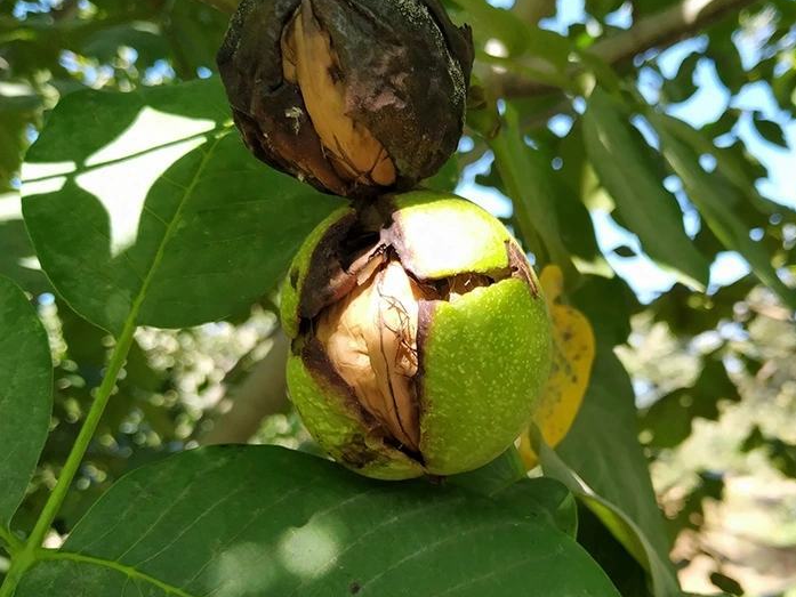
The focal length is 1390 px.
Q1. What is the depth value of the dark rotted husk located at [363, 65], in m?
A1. Looks like 0.233 m.

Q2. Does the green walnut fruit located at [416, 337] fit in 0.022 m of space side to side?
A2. no

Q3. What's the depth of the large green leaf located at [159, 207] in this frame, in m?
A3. Somewhere near 0.280 m.

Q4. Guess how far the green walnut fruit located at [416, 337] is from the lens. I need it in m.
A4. I'd say 0.230 m.

